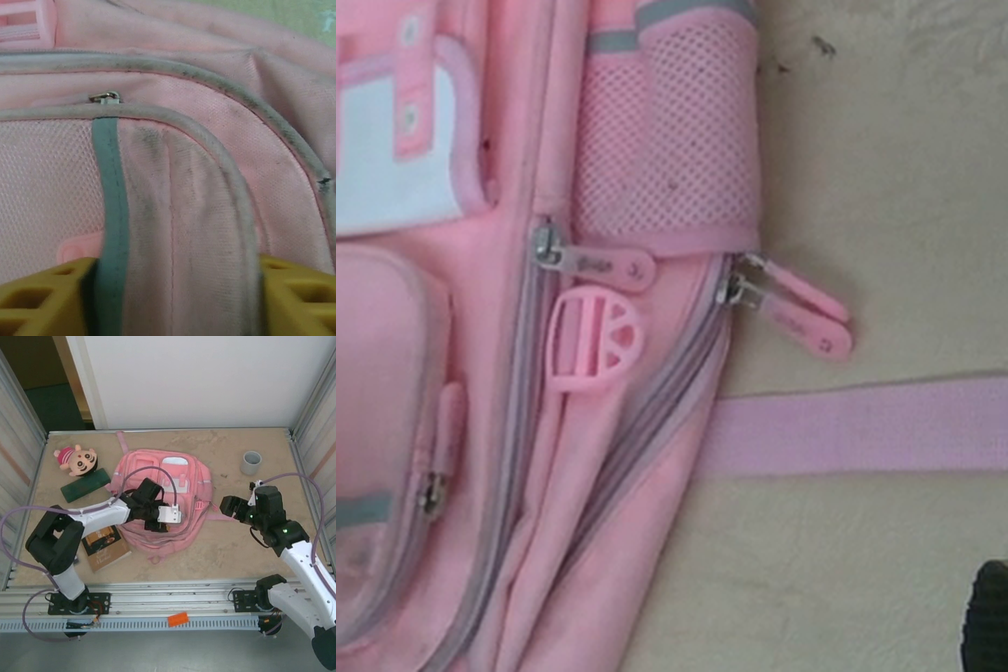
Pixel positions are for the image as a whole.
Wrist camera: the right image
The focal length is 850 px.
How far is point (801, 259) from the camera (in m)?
0.285
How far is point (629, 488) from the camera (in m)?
0.264
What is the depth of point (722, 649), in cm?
26.2
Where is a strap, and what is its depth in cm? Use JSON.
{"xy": [907, 424], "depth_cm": 25.3}
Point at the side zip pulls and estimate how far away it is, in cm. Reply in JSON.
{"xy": [788, 301], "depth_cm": 26.8}
